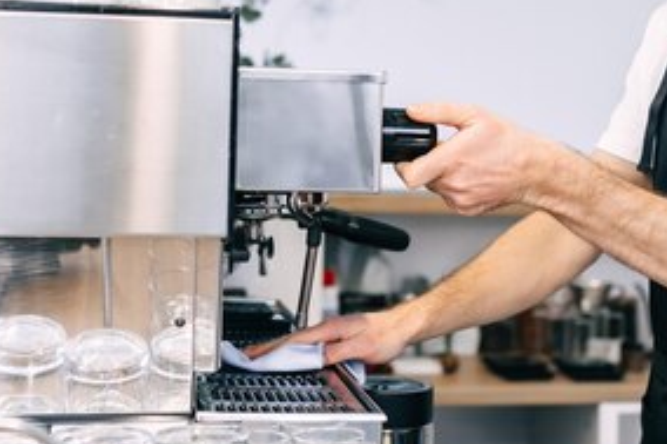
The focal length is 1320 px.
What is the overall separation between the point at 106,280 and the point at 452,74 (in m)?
8.23

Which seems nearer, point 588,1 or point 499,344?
point 499,344

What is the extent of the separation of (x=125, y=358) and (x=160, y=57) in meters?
0.30

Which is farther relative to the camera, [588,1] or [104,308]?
[588,1]

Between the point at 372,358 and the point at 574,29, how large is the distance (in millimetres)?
7879

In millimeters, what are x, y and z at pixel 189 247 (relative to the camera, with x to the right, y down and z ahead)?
(-132, 23, 1218)

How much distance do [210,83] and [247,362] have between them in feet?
1.48

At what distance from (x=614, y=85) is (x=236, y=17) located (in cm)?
828

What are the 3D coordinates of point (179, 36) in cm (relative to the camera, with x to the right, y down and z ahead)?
(-13, -16, 112)

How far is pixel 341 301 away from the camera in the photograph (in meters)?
3.31

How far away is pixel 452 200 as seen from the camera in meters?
1.40

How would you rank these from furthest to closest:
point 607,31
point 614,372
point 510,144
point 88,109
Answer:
point 607,31 → point 614,372 → point 510,144 → point 88,109

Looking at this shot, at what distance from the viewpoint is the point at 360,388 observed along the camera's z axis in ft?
4.69

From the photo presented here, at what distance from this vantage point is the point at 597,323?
3.27 metres

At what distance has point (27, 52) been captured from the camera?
3.64ft

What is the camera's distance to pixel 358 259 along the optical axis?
3.50m

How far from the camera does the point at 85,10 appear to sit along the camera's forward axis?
112 cm

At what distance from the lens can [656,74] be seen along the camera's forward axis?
6.07 feet

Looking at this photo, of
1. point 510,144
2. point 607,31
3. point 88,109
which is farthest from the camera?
point 607,31

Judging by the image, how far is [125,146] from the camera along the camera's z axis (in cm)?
113

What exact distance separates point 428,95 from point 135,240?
8.11 meters

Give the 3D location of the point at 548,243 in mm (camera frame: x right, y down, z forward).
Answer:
(301, 30, 1840)

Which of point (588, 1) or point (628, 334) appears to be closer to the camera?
point (628, 334)
